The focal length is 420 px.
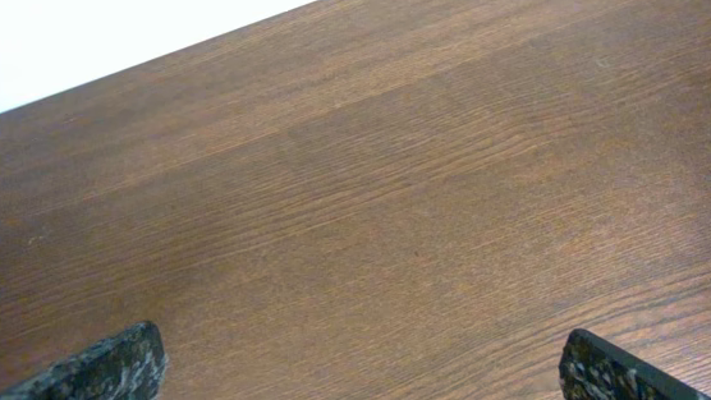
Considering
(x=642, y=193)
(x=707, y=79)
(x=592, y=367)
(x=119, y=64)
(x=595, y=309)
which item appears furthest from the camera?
(x=119, y=64)

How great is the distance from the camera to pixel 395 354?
0.294m

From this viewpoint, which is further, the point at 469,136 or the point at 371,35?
the point at 371,35

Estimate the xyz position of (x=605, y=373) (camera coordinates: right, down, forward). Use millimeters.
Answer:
(49, 34, 78)

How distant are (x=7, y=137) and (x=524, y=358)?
0.539m

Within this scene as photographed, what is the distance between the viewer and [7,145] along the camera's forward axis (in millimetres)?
440

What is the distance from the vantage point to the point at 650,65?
0.357 m

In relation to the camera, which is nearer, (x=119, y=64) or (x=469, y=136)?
(x=469, y=136)

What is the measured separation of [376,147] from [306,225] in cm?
9.2

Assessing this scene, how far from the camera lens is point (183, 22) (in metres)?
0.434

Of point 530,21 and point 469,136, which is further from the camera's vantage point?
point 530,21

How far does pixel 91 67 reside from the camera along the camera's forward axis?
44.6 centimetres

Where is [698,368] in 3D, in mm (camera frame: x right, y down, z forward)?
(224, 110, 259)

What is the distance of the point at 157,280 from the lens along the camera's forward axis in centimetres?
34.9

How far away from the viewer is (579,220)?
0.311 metres

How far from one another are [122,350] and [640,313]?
0.316 meters

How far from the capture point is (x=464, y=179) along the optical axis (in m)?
0.341

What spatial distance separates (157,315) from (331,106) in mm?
233

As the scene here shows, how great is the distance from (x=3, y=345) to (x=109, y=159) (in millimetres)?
178

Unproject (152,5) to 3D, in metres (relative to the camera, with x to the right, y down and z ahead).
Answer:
(-0.198, -0.190, 0.410)

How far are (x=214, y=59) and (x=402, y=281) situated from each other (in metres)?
0.309

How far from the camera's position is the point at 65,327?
1.132 ft

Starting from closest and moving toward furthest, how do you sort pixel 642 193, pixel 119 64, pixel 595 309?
pixel 595 309
pixel 642 193
pixel 119 64
